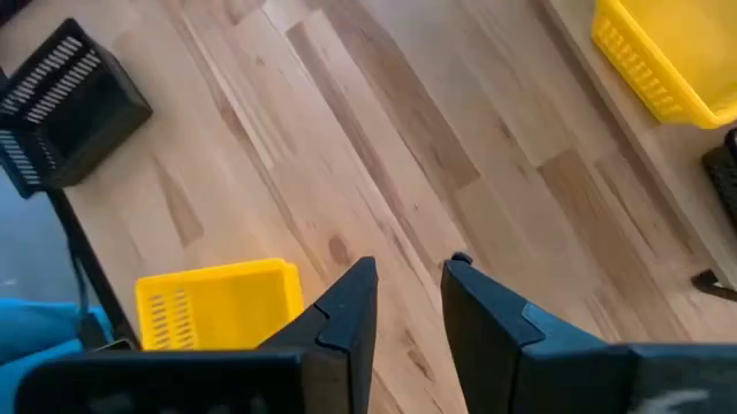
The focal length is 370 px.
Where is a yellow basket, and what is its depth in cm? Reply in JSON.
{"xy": [213, 308], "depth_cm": 38.8}
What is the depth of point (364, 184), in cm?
36.4
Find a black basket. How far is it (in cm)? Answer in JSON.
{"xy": [75, 107], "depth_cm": 42.2}
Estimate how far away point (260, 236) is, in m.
0.38
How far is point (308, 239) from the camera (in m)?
0.37
